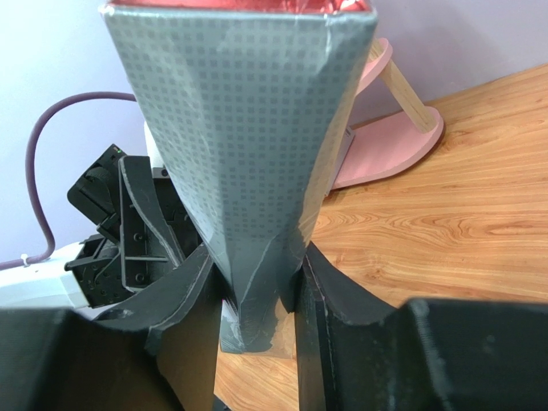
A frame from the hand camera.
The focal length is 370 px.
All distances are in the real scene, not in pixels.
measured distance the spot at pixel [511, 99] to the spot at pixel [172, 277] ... 68.9cm
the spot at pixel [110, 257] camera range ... 36.0cm
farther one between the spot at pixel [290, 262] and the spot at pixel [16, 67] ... the spot at pixel [16, 67]
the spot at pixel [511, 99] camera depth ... 61.3cm
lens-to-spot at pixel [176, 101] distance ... 6.0cm
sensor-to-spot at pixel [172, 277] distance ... 9.8cm
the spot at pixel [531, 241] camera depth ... 42.8cm
